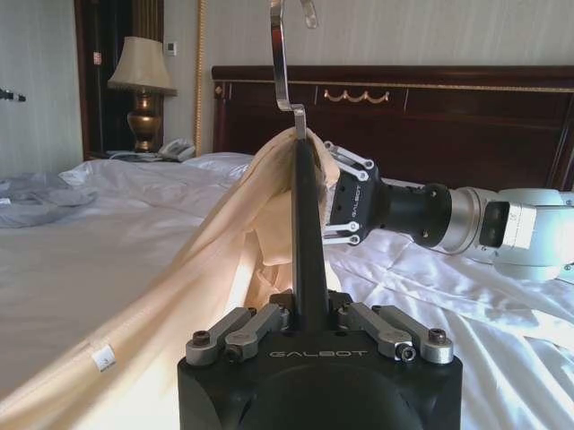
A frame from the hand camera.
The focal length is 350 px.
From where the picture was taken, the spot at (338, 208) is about 0.4 meters away.
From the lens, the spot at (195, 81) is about 2.4 meters away.
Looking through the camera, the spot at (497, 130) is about 1.4 meters away.
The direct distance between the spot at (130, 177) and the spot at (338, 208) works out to 1.1 meters.
